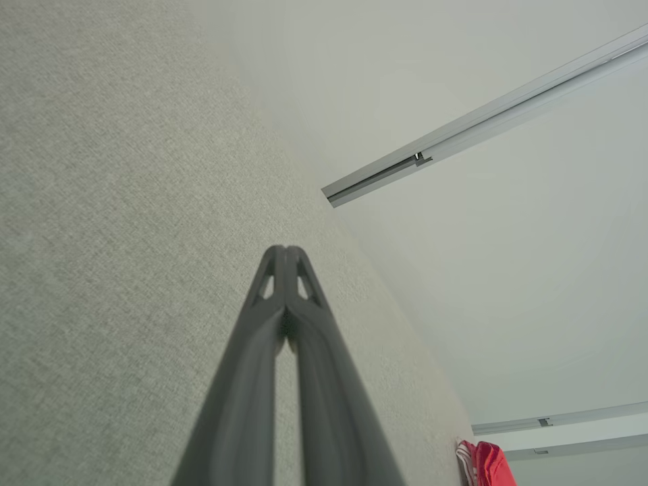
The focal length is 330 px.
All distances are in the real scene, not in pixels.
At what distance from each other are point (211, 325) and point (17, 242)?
0.11 meters

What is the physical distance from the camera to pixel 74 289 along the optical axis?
14.4 cm

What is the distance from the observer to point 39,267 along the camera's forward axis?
0.440ft

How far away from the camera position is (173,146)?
0.23m

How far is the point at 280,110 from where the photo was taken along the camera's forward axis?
2.327 feet

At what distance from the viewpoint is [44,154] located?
151 mm

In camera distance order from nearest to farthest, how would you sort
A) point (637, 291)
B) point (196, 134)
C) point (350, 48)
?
point (196, 134) < point (350, 48) < point (637, 291)

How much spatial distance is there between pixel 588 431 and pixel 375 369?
118.1 centimetres

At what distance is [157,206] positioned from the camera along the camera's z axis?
0.20m

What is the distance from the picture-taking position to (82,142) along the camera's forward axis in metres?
0.17

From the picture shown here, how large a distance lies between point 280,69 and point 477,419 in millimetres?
1319

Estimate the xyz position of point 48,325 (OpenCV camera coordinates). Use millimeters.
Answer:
(-118, 36, 130)

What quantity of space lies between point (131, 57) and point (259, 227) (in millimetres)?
166

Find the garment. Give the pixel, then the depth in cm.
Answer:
[490, 465], 49.0 cm

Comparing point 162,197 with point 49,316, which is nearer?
point 49,316

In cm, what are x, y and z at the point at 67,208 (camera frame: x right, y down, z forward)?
(-12.9, -1.7, 15.3)

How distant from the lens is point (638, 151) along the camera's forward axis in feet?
2.27

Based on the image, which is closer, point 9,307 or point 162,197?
point 9,307
